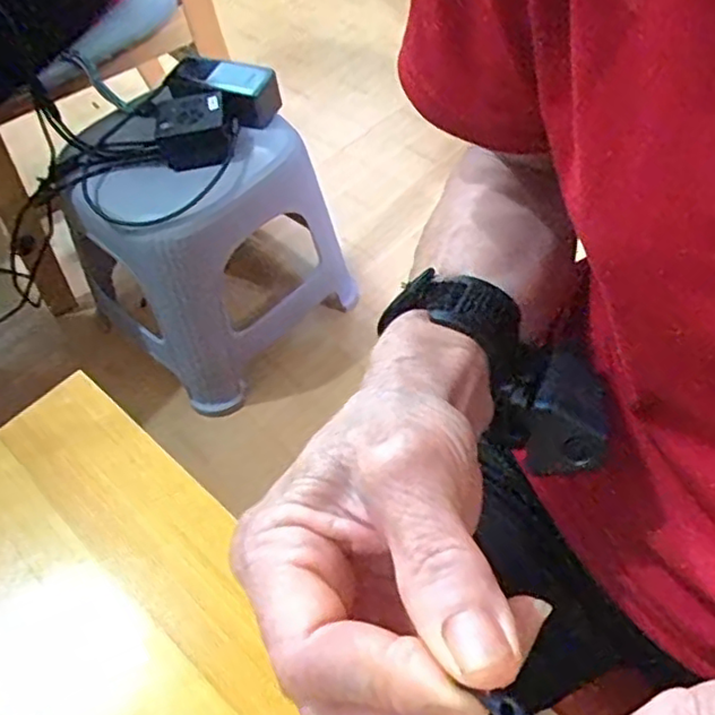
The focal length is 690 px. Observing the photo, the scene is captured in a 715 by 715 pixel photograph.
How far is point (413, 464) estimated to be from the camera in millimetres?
182

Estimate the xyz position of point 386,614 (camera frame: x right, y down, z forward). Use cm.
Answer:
(0.9, 8.1, 21.5)

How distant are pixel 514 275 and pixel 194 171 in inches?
23.08

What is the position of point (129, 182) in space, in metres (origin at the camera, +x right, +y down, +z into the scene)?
(-0.262, -0.201, 0.790)

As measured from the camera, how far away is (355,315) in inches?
41.42

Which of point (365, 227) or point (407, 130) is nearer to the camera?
point (365, 227)

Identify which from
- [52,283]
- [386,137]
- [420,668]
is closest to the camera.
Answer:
[420,668]

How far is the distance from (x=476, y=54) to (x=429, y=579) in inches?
8.70

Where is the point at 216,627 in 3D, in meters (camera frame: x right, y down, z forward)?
(-0.060, 0.114, 0.291)

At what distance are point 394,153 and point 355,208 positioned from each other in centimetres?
19.0

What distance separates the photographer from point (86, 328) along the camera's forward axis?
1150 mm

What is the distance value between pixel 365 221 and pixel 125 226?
517 millimetres

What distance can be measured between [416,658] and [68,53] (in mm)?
857

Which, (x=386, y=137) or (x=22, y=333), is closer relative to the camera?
(x=22, y=333)

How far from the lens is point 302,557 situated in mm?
185

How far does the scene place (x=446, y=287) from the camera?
0.287 meters

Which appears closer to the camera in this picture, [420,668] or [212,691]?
[420,668]

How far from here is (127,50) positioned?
2.967ft

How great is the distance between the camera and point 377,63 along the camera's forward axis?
5.049 feet

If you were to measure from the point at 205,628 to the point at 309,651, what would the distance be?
0.144 m

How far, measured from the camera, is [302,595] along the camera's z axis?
0.175 metres

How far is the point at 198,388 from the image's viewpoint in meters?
0.960

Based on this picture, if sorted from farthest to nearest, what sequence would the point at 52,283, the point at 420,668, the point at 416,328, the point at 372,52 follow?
the point at 372,52, the point at 52,283, the point at 416,328, the point at 420,668
